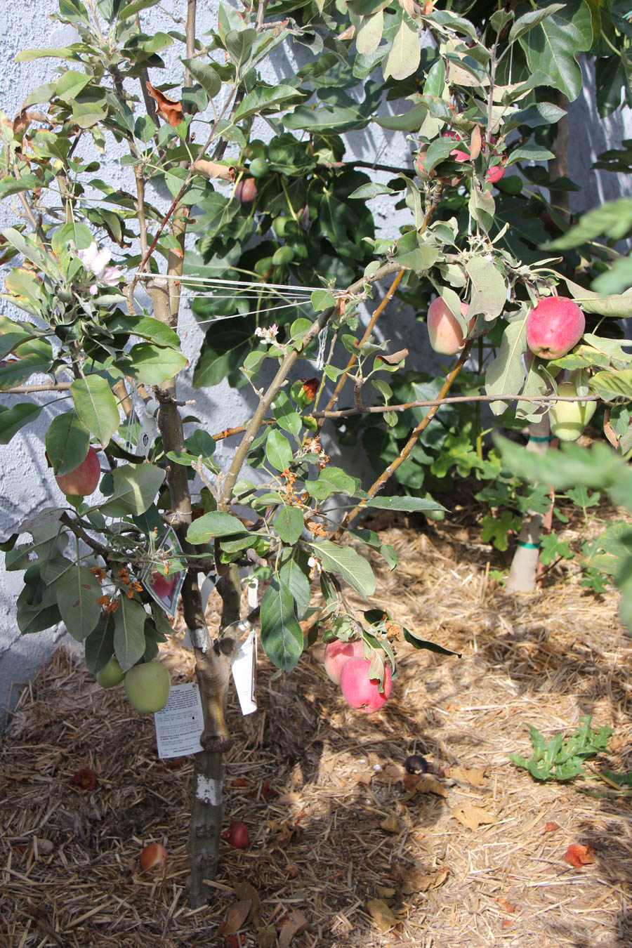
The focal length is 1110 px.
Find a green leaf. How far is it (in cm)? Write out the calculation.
Position in the image: (281, 626)
Edges: (274, 576), (286, 670)
Size in the image = sqrt((286 - 274)**2 + (670 - 576)**2) = 95 px
Actual size ~ 10.4 cm
Depth = focal length * actual size / size in the image = 1110 * 10.4 / 95 = 121.5 cm
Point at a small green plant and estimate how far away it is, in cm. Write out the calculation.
Position in the image: (563, 752)
Edges: (517, 766), (611, 733)
Size in the image = sqrt((611 - 517)**2 + (766 - 733)**2) = 100 px
Actual size ~ 15.7 cm
Depth = focal length * actual size / size in the image = 1110 * 15.7 / 100 = 174.3 cm
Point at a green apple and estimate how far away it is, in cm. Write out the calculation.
Position in the image: (569, 414)
Edges: (567, 440), (572, 383)
Size in the image = sqrt((572 - 567)**2 + (440 - 383)**2) = 57 px
Actual size ~ 6.6 cm
Depth = focal length * actual size / size in the image = 1110 * 6.6 / 57 = 128.5 cm
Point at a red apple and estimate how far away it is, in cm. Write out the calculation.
Position in the image: (555, 327)
Edges: (536, 354), (571, 300)
Size in the image = sqrt((571 - 536)**2 + (354 - 300)**2) = 64 px
Actual size ~ 6.9 cm
Depth = focal length * actual size / size in the image = 1110 * 6.9 / 64 = 119.7 cm
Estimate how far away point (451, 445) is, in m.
2.38
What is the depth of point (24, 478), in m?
1.86
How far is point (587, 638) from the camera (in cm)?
211.7
